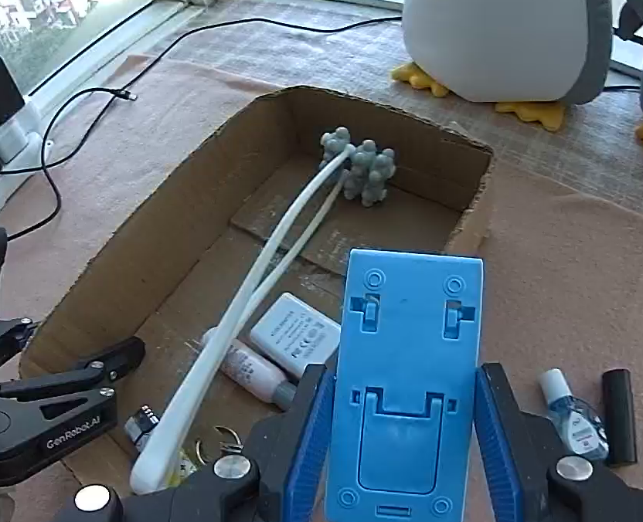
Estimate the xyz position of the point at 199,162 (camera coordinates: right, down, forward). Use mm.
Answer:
(-79, -62, 295)

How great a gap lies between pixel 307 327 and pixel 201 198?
0.390 ft

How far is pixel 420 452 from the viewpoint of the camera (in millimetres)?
109

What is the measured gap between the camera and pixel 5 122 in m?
0.413

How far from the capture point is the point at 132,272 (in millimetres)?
280

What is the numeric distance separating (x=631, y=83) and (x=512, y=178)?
0.614 feet

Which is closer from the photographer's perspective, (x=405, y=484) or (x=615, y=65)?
(x=405, y=484)

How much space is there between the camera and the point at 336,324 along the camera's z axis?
0.244 metres

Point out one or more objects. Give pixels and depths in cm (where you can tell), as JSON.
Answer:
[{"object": "small clear bottle", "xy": [570, 414]}, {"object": "black tube", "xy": [620, 414], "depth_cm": 19.6}, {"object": "open cardboard box", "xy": [153, 213], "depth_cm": 28.0}, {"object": "flat blue phone stand", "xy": [408, 383], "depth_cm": 11.4}]

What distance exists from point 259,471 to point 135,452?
21.0 centimetres

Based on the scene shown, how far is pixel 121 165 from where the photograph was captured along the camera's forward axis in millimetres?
405

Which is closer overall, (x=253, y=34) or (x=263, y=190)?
(x=263, y=190)

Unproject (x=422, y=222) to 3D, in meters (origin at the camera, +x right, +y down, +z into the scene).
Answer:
(0.063, -0.024, 0.296)

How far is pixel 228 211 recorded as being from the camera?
12.86 inches

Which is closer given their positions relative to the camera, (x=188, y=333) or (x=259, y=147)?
(x=188, y=333)

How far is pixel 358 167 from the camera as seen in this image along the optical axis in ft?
0.920

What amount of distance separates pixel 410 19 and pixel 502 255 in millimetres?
213

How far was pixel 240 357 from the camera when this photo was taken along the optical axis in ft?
0.816
